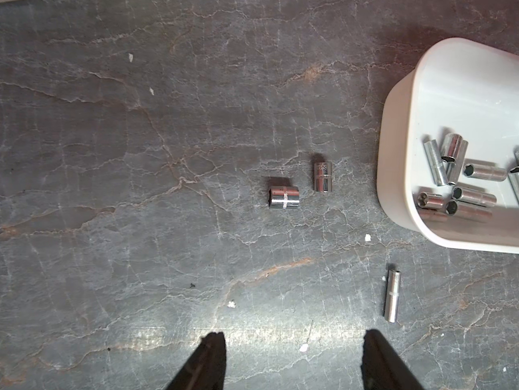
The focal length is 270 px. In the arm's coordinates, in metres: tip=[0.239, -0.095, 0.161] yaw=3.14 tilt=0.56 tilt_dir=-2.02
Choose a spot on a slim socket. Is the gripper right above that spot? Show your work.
Slim socket: pixel (391, 295)
Going straight down, the gripper lands at: (248, 257)
Offset right in the image ≈ 0.145 m
Offset up in the image ≈ -0.044 m
Image right, in the arm's axes = (cos(yaw), sin(yaw)) = (cos(3.14), sin(3.14)) = (-1.000, 0.002)
Image up, in the arm's axes = (-sin(yaw), cos(yaw)) = (-0.002, -1.000)
Move = offset right × image right + offset up × image up = 0.145 × (-1.000, 0.002) + (-0.044) × (-0.002, -1.000) = (-0.145, 0.044) m
Target = tip + move = (0.239, -0.095) + (-0.145, 0.044) = (0.094, -0.051) m
Length of the move = √((-0.145)² + 0.044²) = 0.152 m
Lined up (within 0.02 m)? 0.152 ≥ 0.02, so no
